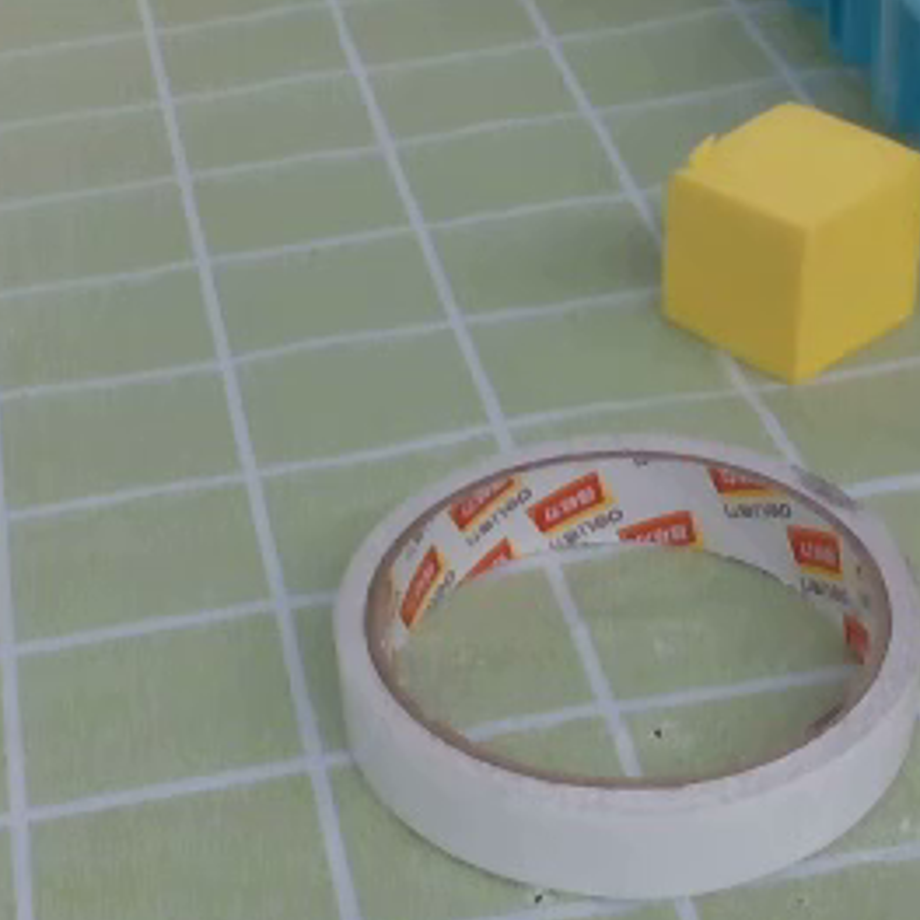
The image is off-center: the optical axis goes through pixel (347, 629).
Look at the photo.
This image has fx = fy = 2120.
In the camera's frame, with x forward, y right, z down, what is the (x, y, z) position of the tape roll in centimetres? 31.3, 4.2, 3.1
